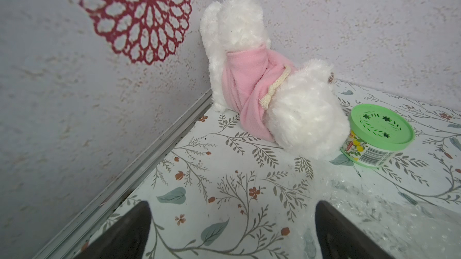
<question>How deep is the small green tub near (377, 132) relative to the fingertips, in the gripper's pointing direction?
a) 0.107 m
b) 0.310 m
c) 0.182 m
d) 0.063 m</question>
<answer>a</answer>
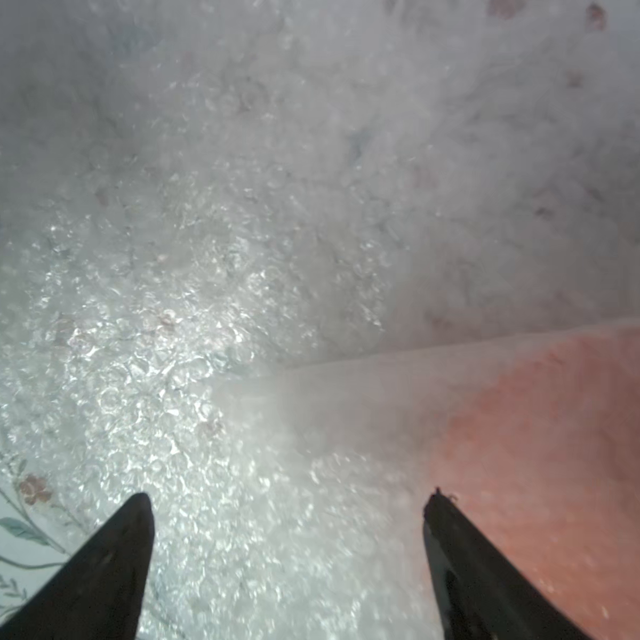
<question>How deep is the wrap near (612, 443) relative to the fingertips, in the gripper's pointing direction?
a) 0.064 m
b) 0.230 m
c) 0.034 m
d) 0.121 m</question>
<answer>a</answer>
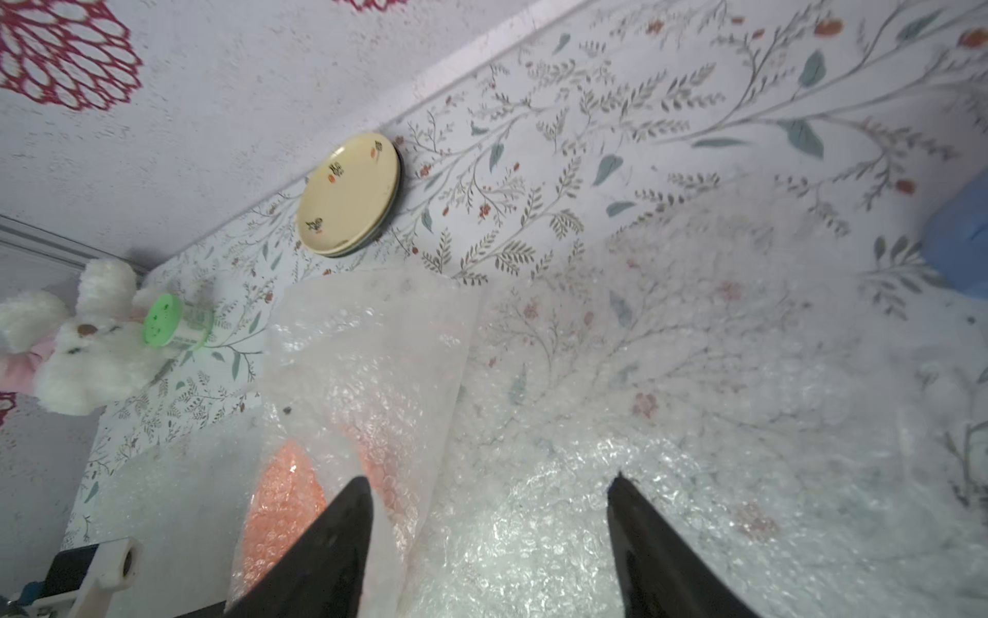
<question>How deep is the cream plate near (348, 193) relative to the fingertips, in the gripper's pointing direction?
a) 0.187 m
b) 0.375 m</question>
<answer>b</answer>
